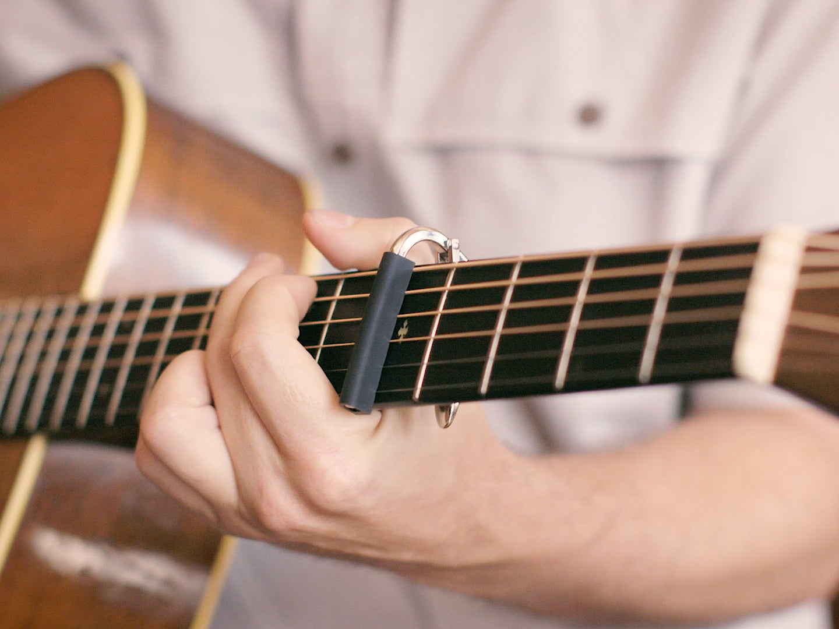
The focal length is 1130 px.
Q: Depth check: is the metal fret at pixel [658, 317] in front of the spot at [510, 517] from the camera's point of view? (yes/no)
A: Yes.
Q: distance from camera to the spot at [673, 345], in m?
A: It's roughly 0.343 metres from the lens.
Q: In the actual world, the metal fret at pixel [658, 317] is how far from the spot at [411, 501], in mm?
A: It comes to 129 millimetres.
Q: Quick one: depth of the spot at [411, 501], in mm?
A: 424 millimetres, roughly.
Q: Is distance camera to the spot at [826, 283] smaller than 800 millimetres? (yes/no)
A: Yes.
